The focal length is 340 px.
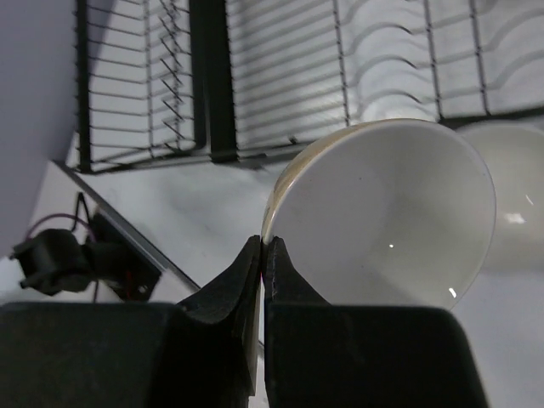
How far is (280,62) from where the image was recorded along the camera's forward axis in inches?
16.25

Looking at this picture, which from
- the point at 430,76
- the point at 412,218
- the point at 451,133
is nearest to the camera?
the point at 451,133

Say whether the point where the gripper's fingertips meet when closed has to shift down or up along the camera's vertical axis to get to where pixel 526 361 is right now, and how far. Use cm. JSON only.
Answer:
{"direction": "down", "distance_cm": 12.3}

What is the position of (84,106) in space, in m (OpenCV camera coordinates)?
(-0.256, -0.126, 0.436)

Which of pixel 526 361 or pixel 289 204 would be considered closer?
pixel 289 204

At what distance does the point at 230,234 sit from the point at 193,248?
7.5cm

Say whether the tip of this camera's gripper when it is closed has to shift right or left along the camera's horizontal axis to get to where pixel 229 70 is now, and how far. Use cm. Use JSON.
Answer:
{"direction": "left", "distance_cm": 5.9}

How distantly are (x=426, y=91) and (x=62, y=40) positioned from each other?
2.094 feet

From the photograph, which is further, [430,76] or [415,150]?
[430,76]

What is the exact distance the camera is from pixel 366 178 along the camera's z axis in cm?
15.5

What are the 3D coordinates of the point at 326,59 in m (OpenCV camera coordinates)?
(0.055, -0.162, 0.380)

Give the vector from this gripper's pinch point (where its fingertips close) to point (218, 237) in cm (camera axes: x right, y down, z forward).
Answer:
(-8.1, 3.1, 32.4)

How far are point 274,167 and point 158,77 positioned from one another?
273 mm

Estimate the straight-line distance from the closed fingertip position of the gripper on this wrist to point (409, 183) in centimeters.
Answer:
7.3

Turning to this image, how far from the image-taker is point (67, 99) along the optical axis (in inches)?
25.96

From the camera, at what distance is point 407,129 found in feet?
0.43

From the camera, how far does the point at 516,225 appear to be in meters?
0.30

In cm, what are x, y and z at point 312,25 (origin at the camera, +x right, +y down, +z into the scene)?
(3.9, -20.9, 39.2)

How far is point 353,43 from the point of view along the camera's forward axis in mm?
366

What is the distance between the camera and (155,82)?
545 mm

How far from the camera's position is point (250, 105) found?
0.44 m

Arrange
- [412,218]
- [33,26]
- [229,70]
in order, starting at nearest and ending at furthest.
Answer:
1. [412,218]
2. [229,70]
3. [33,26]

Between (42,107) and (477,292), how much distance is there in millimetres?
764

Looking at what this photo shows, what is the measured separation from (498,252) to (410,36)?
0.743ft

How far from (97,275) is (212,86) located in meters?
0.36

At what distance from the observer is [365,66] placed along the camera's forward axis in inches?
14.14
